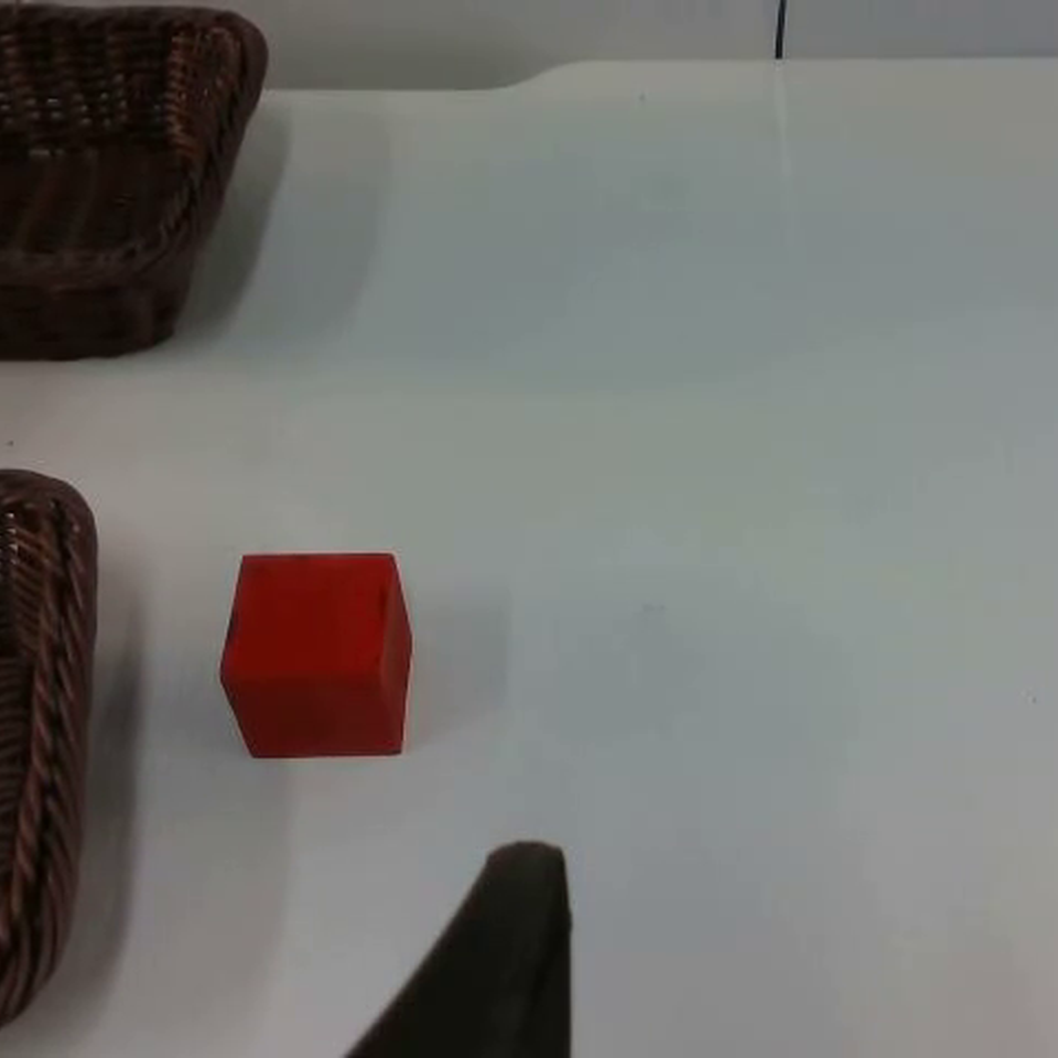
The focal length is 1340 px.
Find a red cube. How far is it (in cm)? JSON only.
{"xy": [314, 673], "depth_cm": 40.1}
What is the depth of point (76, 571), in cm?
41.0
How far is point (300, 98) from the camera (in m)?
0.70
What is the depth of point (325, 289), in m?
0.60
